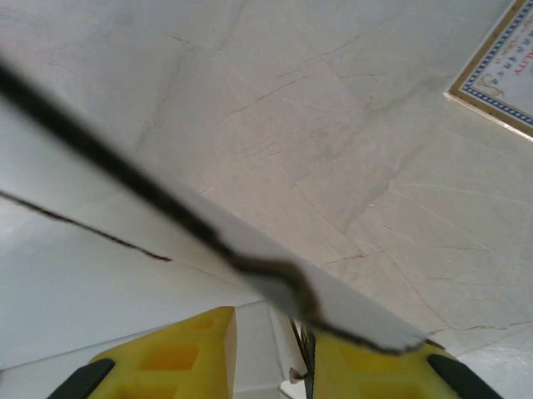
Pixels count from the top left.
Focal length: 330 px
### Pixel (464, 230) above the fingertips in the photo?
Yes.

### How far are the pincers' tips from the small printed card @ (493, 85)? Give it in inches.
Straight-line range from the fingertips to the small printed card @ (493, 85): 5 inches.

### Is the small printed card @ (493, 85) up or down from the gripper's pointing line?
In the tool frame, pointing straight at the small printed card @ (493, 85) requires the gripper to move up.

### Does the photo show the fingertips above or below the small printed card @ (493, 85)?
The fingertips appear below the small printed card @ (493, 85) in the photo.

